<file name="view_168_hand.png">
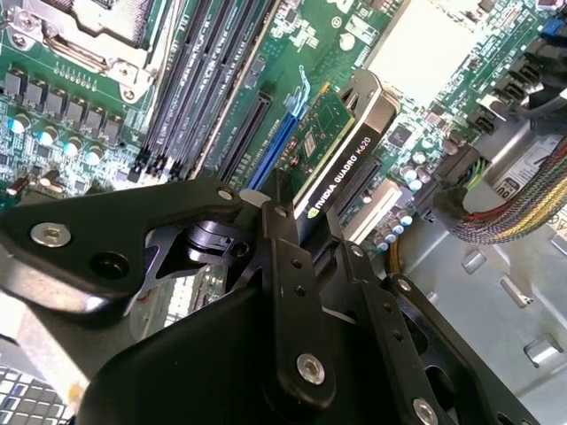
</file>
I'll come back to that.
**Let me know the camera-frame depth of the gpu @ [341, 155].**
120 millimetres

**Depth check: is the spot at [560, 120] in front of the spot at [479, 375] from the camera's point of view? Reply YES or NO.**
NO

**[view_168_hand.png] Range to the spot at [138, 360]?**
57 millimetres

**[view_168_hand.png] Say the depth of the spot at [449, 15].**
183 millimetres

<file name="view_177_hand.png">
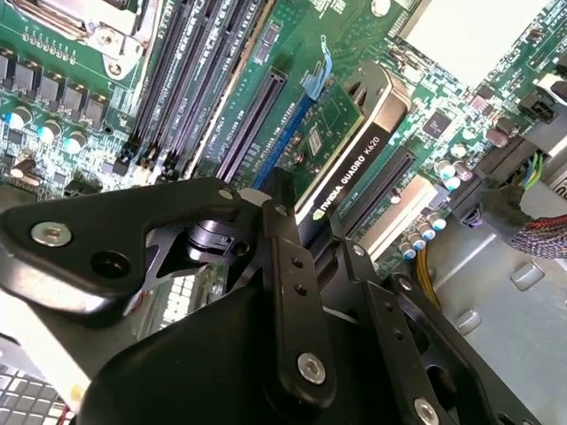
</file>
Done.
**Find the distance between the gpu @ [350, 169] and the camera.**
126 millimetres

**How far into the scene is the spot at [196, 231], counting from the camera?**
103 millimetres

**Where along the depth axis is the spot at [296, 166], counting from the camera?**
154 millimetres

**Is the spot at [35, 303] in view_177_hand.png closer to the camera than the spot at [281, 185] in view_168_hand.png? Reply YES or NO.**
YES

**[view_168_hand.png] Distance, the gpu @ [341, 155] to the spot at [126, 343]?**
86 millimetres

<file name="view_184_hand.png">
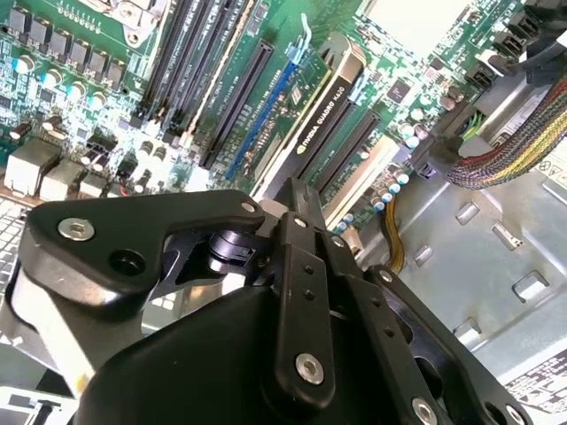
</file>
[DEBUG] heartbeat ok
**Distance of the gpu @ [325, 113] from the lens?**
159 millimetres

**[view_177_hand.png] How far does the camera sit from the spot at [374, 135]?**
120 millimetres

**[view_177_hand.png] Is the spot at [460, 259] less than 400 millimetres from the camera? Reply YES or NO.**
YES

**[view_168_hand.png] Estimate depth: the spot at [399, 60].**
192 millimetres

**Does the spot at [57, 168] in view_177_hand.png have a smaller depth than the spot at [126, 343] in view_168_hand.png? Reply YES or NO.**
NO

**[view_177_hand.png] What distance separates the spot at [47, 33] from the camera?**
152 millimetres

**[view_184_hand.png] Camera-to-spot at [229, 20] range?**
194 millimetres

